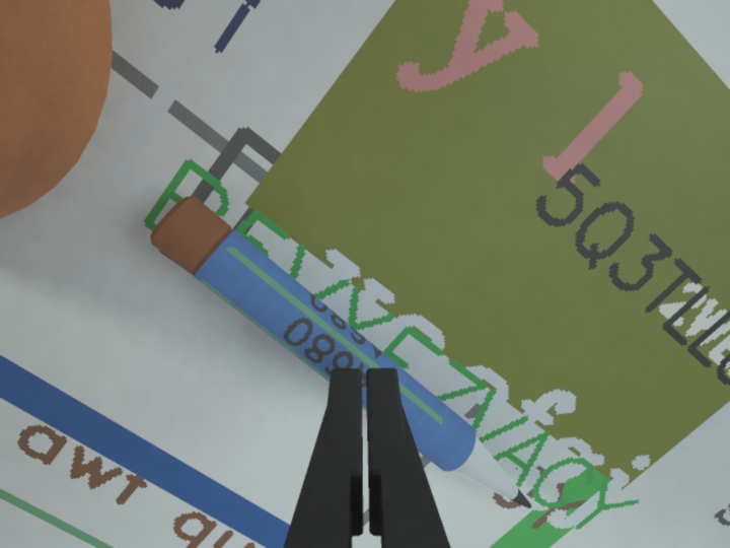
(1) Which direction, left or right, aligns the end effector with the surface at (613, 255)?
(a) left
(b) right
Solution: (b)
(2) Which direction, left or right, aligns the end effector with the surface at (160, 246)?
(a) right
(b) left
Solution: (b)
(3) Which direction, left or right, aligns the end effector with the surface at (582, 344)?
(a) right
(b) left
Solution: (a)
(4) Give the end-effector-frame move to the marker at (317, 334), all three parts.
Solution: 0.010 m to the left, then 0.008 m up, then 0.011 m forward
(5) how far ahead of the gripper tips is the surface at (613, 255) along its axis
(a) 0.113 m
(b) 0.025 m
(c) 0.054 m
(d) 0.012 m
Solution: (b)
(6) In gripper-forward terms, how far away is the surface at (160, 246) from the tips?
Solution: 0.012 m
